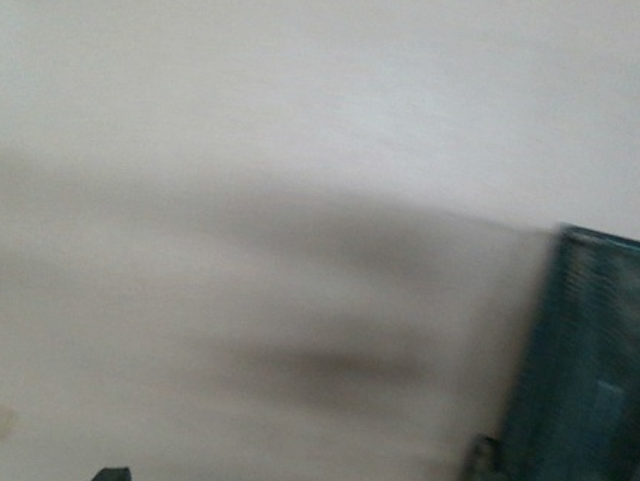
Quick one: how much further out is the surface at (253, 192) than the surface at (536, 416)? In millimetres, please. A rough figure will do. Approximately 65 mm.
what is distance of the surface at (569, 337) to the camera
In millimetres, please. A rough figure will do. Approximately 261 mm.
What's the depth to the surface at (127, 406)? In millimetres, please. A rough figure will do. Approximately 367 mm.
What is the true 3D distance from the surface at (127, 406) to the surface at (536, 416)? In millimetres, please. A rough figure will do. Approximately 245 mm.
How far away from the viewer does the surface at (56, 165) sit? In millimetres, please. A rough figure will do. Approximately 353 mm.
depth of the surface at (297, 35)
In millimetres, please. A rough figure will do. Approximately 329 mm.
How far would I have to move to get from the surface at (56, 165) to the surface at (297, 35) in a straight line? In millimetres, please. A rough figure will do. Approximately 161 mm.
